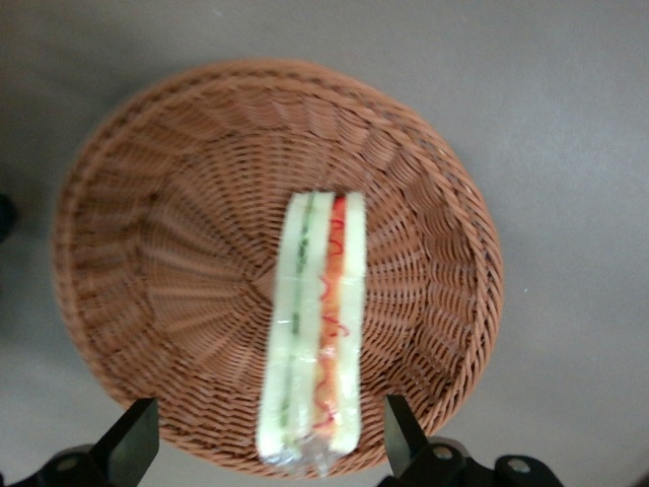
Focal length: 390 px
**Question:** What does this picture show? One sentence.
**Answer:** A wrapped, sandwich-like item with pale green, white and red-orange stripes sits in a round brown wicker basket on a grey surface, with two black gripper fingers at the bottom edge.

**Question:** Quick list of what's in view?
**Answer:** Wicker basket, wrapped striped sandwich-like item, black gripper fingers, grey surface

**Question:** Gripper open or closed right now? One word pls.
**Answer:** Open

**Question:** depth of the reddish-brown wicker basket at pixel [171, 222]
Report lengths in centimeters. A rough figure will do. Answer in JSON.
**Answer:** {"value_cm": 28}

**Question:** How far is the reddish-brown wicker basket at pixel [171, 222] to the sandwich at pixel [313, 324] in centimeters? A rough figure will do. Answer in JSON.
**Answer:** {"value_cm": 14}

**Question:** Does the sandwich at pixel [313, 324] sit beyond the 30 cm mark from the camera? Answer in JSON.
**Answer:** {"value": false}

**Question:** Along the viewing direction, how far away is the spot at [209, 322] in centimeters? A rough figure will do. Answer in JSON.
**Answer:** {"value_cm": 31}

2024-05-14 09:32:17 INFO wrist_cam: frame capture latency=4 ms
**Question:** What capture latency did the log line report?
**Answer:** 4 ms

